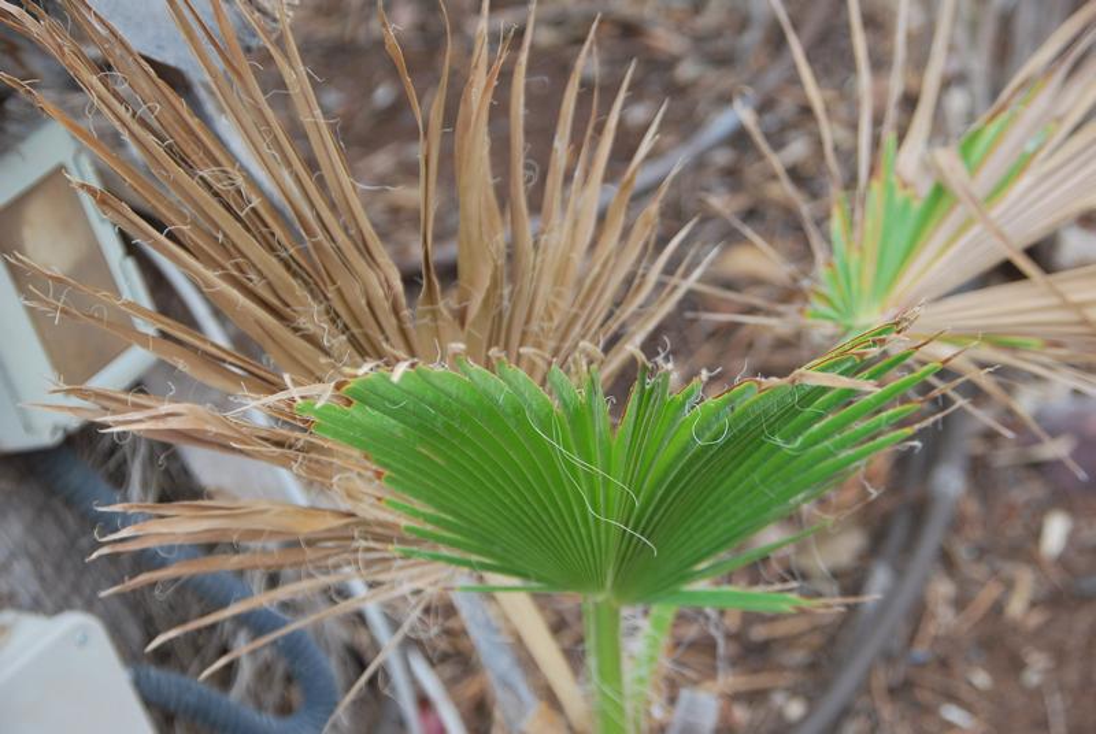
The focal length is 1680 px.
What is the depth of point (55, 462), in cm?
125.9
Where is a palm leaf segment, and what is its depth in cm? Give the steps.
Location: (618, 473)
Edge pixels: (317, 429), (908, 434)
Apparent size = sqrt((908 - 317)**2 + (434 - 429)**2) = 591 px
Real size ~ 35.0 cm
Distance from the camera = focal length * real size / apparent size = 1680 * 35.0 / 591 = 99.5 cm
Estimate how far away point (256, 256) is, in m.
1.020
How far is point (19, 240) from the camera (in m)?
1.123
